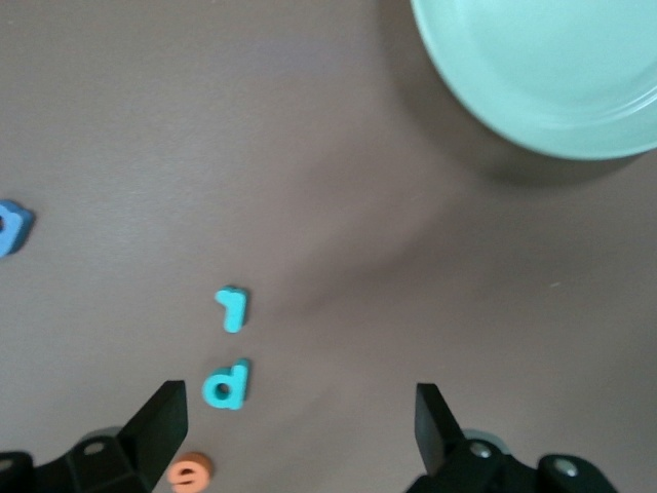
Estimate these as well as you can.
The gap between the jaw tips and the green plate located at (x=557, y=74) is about 20.9 cm.
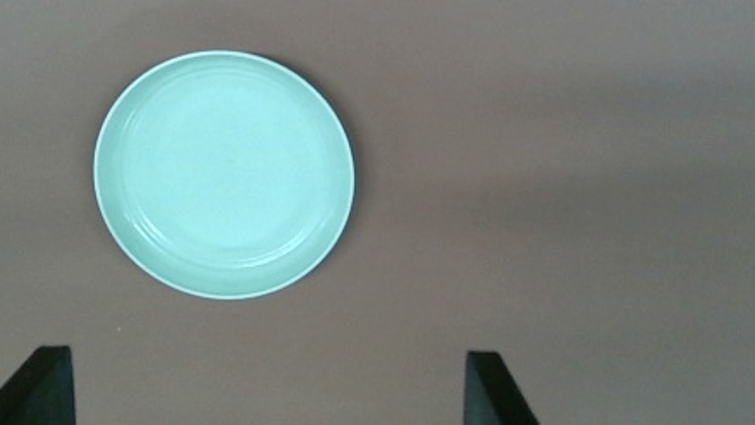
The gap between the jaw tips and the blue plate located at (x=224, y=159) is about 36.9 cm.
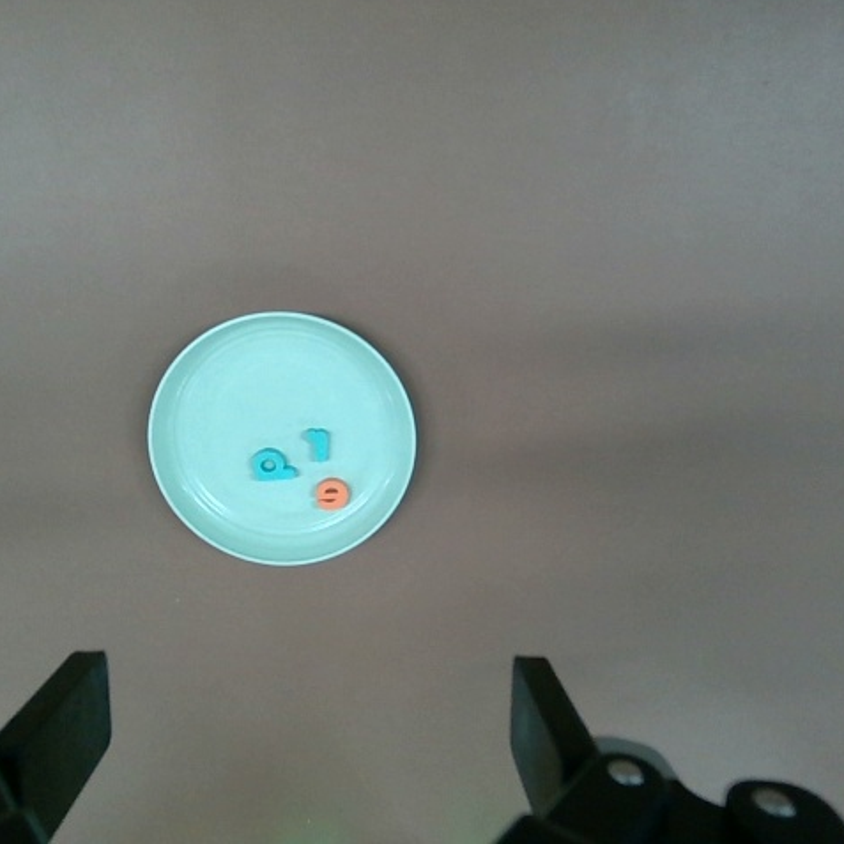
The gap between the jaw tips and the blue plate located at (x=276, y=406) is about 37.1 cm.
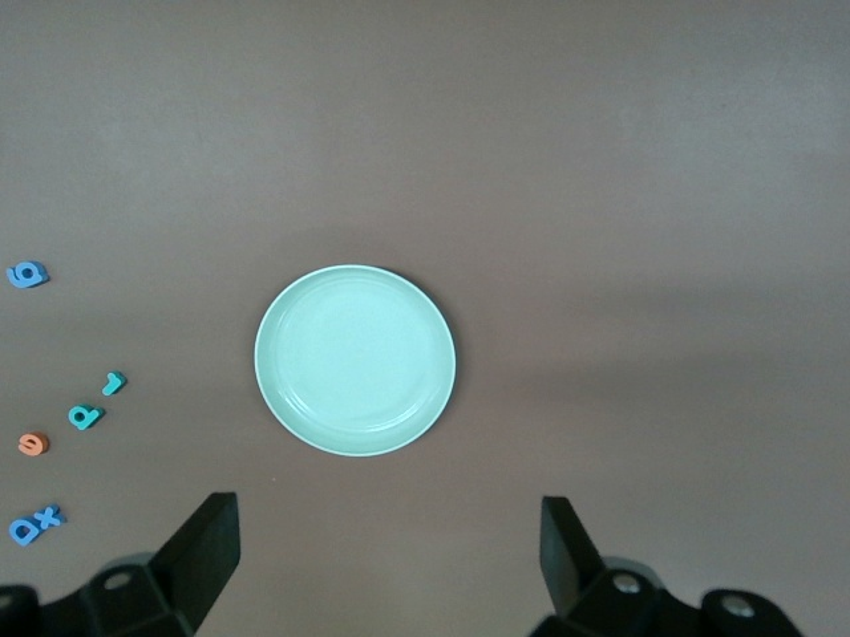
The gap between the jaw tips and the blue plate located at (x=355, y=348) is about 36.9 cm.
